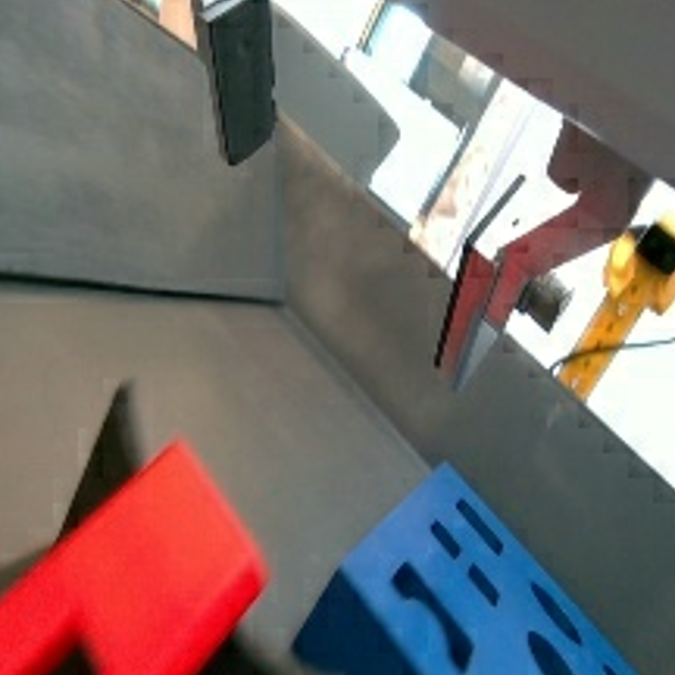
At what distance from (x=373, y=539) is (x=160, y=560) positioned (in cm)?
15.4

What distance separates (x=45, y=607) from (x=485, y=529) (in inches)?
13.69

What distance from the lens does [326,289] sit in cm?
62.1

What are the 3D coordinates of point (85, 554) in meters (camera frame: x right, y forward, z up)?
(-0.082, 0.156, -0.053)

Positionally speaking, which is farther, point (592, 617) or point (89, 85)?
point (592, 617)

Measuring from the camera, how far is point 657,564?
0.491m

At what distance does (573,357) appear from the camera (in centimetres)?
57.7

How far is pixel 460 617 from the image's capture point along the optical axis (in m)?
0.290

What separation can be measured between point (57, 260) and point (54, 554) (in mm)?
246

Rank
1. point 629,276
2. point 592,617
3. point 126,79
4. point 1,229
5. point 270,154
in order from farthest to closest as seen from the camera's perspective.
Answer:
point 270,154, point 629,276, point 592,617, point 126,79, point 1,229

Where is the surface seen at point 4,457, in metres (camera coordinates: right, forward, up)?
(-0.163, 0.232, -0.044)

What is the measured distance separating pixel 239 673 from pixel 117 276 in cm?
30.0

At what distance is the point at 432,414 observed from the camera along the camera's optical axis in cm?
57.3

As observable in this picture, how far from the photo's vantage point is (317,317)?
621mm

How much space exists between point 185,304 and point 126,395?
0.277 m

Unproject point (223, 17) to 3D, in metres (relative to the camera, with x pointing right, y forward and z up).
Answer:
(-0.032, 0.135, 0.068)

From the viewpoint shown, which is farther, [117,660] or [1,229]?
[1,229]

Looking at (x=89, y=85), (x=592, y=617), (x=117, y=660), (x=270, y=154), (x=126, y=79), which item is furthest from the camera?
(x=270, y=154)

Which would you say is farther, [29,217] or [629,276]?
[629,276]

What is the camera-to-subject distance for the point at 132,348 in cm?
36.2

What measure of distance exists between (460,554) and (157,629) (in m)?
0.246

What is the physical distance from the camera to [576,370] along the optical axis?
22.76 inches

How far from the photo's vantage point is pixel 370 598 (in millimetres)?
249
